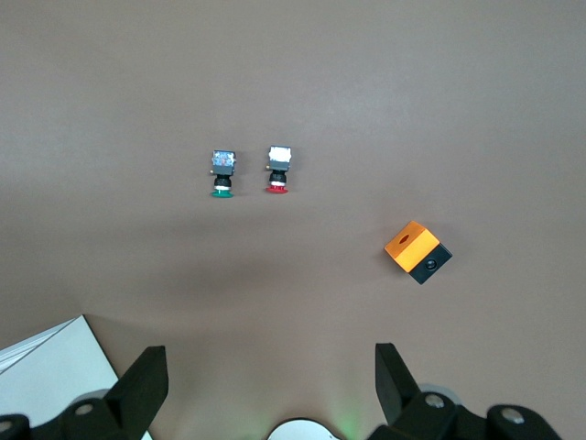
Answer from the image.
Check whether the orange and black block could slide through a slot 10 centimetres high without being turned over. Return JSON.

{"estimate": true}

